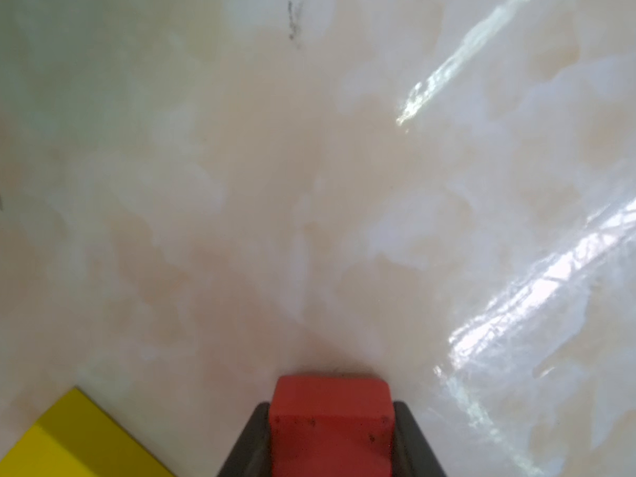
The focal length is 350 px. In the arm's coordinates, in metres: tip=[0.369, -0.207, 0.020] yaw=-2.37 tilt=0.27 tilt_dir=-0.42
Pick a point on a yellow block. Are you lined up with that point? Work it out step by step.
Yellow block: at (76, 476)
Where the gripper would land: (332, 418)
Error right in the image ~ -0.071 m
Error up in the image ~ -0.017 m
Image right, in the arm's axes = (cos(yaw), sin(yaw)) = (cos(-2.37), sin(-2.37)) = (-0.717, -0.697)
Image up, in the arm's axes = (-sin(yaw), cos(yaw)) = (0.697, -0.717)
Move = error right * image right + error up * image up = -0.071 * (-0.717, -0.697) + (-0.017) * (0.697, -0.717) = (0.039, 0.062) m
Goal = tip + move = (0.369, -0.207) + (0.039, 0.062) = (0.408, -0.145) m
Length of the move = sqrt(0.039**2 + 0.062**2) = 0.073 m
Lined up (within 0.02 m)? 0.073 >= 0.02, so no
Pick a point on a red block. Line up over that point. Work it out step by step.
Red block: at (332, 416)
Where the gripper would land: (332, 418)
Error right in the image ~ 0.001 m
Error up in the image ~ 0.010 m
Image right, in the arm's axes = (cos(yaw), sin(yaw)) = (cos(-2.37), sin(-2.37)) = (-0.717, -0.697)
Image up, in the arm's axes = (-sin(yaw), cos(yaw)) = (0.697, -0.717)
Move = error right * image right + error up * image up = 0.001 * (-0.717, -0.697) + 0.010 * (0.697, -0.717) = (0.006, -0.008) m
Goal = tip + move = (0.369, -0.207) + (0.006, -0.008) = (0.375, -0.215) m
Length of the move = sqrt(0.006**2 + (-0.008)**2) = 0.010 m
Lined up to begin with (within 0.02 m)? 0.010 < 0.02, so yes
